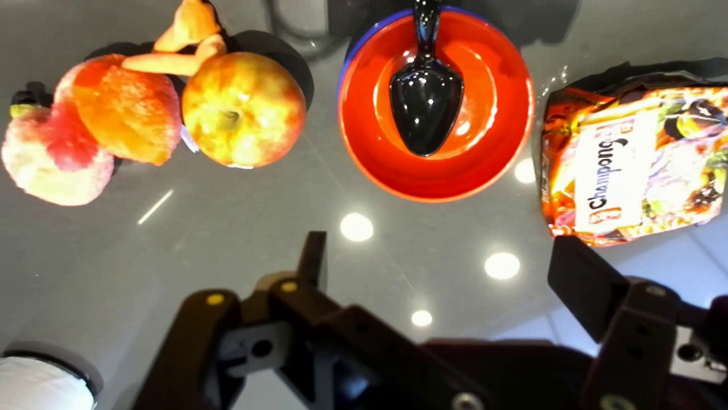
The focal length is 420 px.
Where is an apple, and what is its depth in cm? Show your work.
Location: (244, 111)
Endpoints: (205, 154), (282, 66)
Size in the image = √((282 − 205)² + (154 − 66)²) = 117 px
True size ≈ 8.6 cm
Depth = focal length × true size ÷ size in the image = 420 × 8.6 ÷ 117 = 30.9 cm
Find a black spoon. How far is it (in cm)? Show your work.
Location: (426, 108)
Endpoints: (391, 78), (461, 78)
Size in the image = 461 − 391 = 70 px
True size ≈ 5.2 cm
Depth = focal length × true size ÷ size in the image = 420 × 5.2 ÷ 70 = 31.2 cm
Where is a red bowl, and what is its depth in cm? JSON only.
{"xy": [438, 179], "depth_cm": 34.4}
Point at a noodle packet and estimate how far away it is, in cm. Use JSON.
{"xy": [649, 164], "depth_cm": 33.1}
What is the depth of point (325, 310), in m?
0.104
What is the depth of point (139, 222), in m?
0.457
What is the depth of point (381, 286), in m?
0.489
